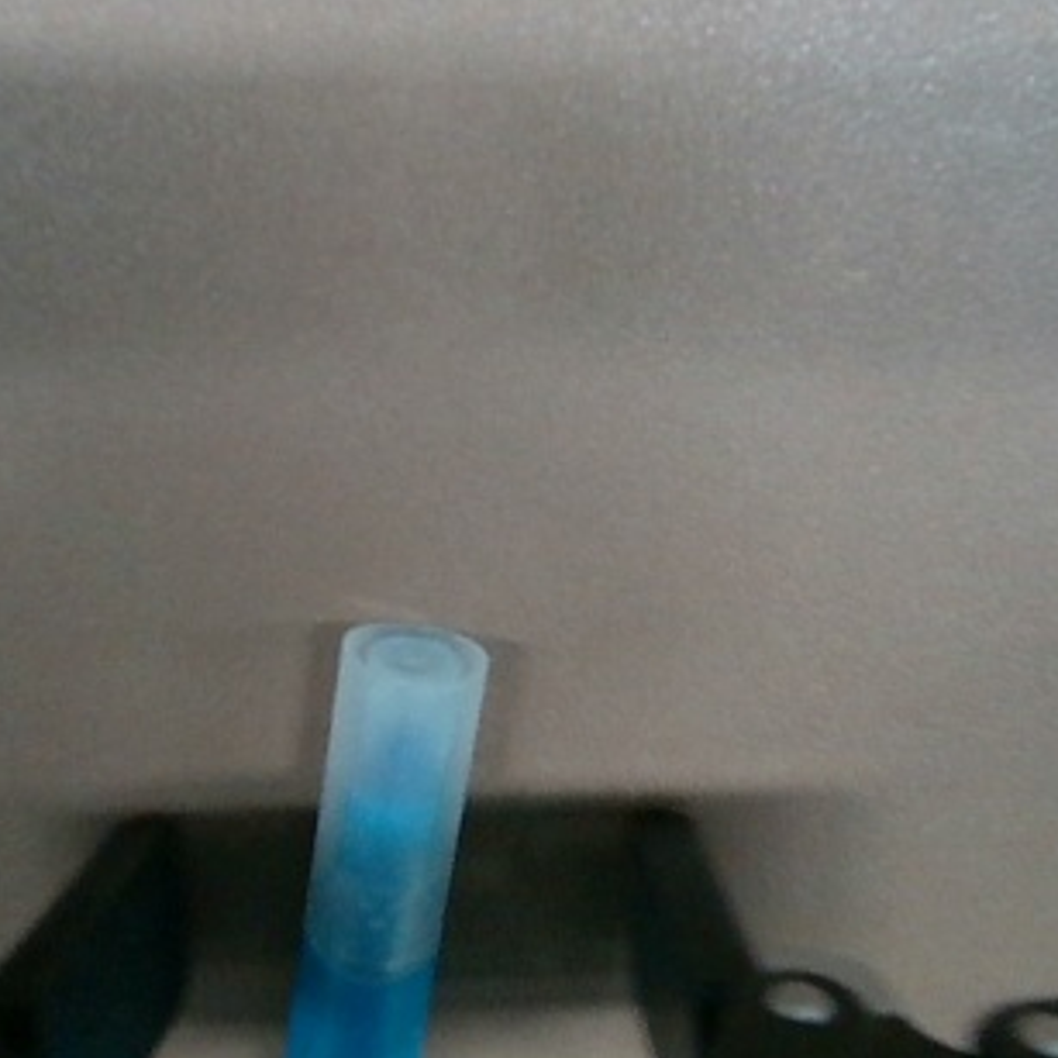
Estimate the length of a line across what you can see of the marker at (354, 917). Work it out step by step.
Real size ≈ 1.5 cm
Edge pixels: (304, 909), (444, 932)
Size in pixels = sqrt((444 - 304)^2 + (932 - 909)^2) = 142 px
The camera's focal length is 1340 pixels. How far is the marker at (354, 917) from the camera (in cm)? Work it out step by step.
Distance = focal length * real size / size in pixels = 1340 * 1.5 / 142 = 14.2 cm
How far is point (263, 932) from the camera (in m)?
0.154
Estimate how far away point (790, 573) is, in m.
0.144
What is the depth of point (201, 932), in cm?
15.4
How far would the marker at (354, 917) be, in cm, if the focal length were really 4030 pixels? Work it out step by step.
Distance = focal length * real size / size in pixels = 4030 * 1.5 / 142 = 42.6 cm
